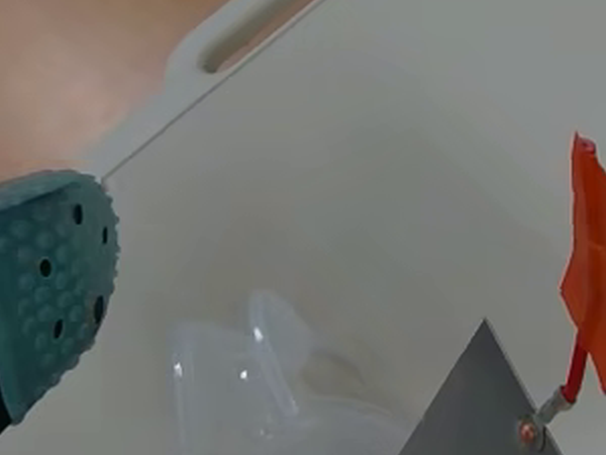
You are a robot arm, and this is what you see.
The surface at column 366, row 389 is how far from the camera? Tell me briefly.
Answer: Roughly 29.2 centimetres from the viewpoint.
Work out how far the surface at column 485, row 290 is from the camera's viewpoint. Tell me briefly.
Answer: 29.4 centimetres, roughly.
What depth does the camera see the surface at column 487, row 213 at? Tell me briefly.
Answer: Depth: 30.5 centimetres.
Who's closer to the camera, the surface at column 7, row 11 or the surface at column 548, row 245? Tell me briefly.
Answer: The surface at column 548, row 245 is nearer the lens.
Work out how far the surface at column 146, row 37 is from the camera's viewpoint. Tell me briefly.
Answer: I'd say 68.9 centimetres.
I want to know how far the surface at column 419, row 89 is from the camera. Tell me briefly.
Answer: I'd estimate 33.5 centimetres.
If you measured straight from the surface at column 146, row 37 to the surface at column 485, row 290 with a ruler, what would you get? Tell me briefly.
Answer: Around 47.9 centimetres.
